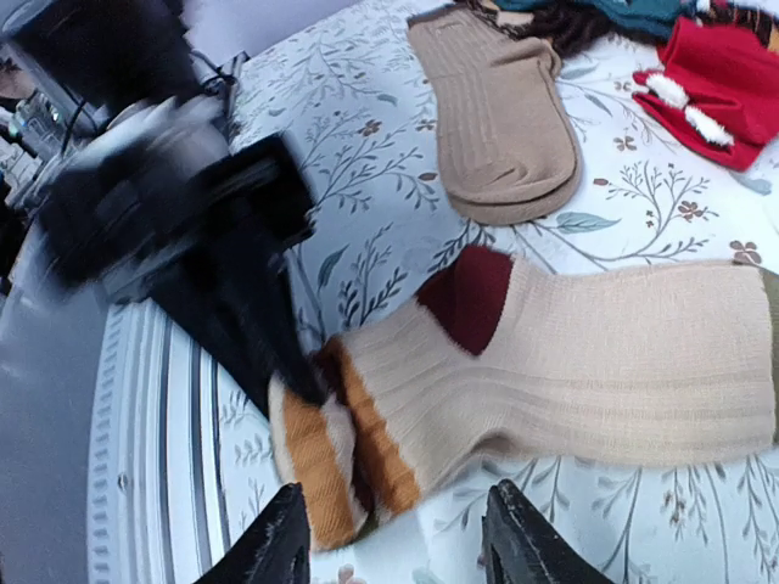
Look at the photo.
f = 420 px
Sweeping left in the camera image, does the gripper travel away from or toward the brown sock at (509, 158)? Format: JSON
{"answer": "away from"}
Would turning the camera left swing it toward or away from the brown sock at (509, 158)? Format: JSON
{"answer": "away from"}
